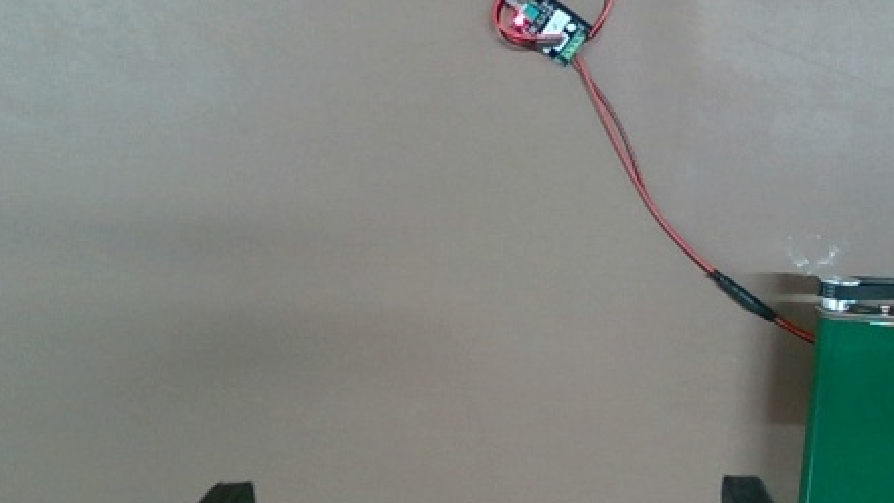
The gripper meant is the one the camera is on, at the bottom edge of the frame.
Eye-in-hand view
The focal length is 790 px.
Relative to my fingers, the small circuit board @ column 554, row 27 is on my right.
